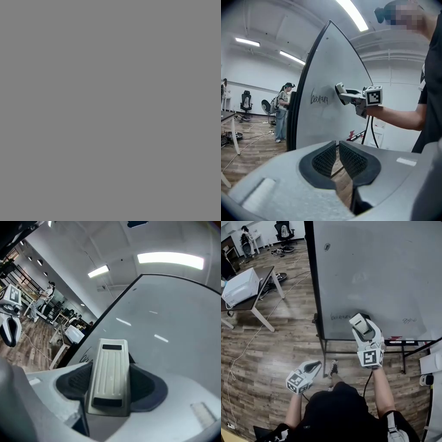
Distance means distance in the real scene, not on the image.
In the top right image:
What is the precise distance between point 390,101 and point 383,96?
258 millimetres

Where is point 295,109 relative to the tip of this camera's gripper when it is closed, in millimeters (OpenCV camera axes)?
(-164, -54, 139)

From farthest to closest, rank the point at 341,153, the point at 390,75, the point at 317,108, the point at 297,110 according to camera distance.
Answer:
1. the point at 390,75
2. the point at 317,108
3. the point at 297,110
4. the point at 341,153

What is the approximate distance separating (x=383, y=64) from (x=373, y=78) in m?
0.74

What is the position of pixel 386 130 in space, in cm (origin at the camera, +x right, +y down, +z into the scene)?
(151.7, 57.3, 141.4)

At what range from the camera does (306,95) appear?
276 mm

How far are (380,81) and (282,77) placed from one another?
489.8 cm

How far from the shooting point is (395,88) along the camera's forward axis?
135.4cm

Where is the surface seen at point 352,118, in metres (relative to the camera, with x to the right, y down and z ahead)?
(0.205, 0.077, 0.629)

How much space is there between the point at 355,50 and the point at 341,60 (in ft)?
1.22

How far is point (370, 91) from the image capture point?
215 millimetres

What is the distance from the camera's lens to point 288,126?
241 millimetres

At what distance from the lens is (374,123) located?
1.55 metres

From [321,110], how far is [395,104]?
6.956 ft

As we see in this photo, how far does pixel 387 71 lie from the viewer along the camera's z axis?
1511 millimetres

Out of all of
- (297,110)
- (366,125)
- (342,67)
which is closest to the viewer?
(297,110)

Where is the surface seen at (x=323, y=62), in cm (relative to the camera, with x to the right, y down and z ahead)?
(-4.7, -25.3, 30.1)

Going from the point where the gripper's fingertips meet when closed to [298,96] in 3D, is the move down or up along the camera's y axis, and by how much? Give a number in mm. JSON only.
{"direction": "up", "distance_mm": 106}

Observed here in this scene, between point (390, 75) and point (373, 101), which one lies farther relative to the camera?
point (390, 75)

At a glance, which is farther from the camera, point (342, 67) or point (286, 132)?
point (342, 67)

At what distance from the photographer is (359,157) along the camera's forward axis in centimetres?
6.1

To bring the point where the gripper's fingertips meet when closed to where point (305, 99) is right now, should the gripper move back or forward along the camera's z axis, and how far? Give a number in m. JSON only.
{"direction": "forward", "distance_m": 0.166}

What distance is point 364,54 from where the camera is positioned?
5.098ft

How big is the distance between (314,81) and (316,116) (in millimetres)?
172

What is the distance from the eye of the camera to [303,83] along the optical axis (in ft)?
0.83

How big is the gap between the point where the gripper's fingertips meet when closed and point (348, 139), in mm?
629

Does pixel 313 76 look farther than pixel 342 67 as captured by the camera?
No
